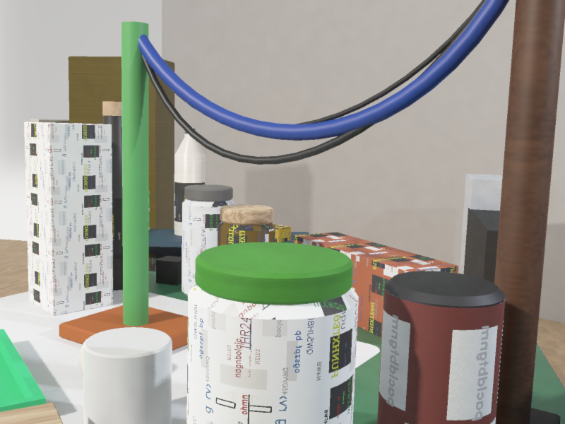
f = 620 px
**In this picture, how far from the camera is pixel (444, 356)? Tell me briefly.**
Roughly 0.323 m from the viewpoint.

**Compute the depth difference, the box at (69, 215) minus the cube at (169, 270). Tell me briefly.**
My estimate is -0.144 m.

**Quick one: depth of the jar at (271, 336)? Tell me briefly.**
That's 0.281 m.

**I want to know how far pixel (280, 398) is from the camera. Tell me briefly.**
Depth: 0.285 m.

